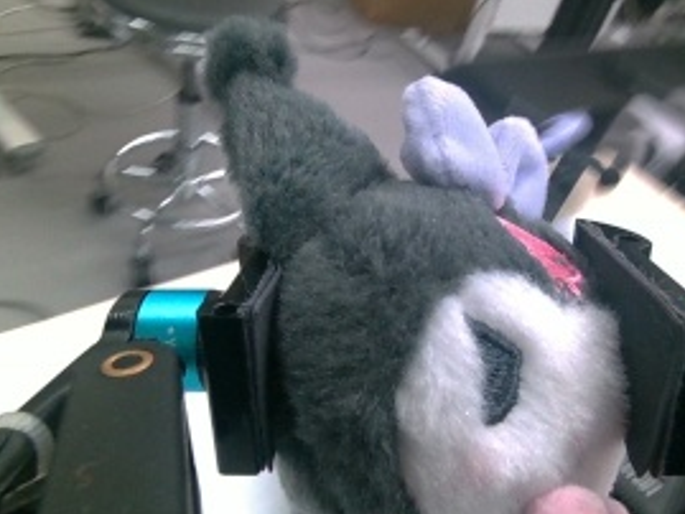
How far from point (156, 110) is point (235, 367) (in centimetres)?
158.0

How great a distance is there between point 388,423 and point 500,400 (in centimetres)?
1.7

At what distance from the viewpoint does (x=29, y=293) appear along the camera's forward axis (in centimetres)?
104.5

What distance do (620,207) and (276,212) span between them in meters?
0.49

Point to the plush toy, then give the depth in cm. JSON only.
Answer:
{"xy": [423, 375], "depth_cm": 8.0}

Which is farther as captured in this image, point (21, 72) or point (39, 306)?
point (21, 72)

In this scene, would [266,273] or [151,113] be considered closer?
[266,273]

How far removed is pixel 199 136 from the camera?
1.10 metres

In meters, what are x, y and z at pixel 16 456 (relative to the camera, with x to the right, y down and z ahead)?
(-0.038, 0.023, 0.067)

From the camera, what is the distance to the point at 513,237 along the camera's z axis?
0.304 feet

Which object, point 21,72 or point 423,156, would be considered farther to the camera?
point 21,72

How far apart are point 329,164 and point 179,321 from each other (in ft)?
0.12

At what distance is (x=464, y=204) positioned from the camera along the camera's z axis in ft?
0.31

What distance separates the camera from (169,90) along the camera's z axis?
1619 mm

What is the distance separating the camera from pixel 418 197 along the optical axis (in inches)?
3.77

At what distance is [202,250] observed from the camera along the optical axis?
1188 millimetres

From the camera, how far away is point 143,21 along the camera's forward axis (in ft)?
2.61

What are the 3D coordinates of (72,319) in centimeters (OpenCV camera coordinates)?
(-13.8, 3.2, 29.6)
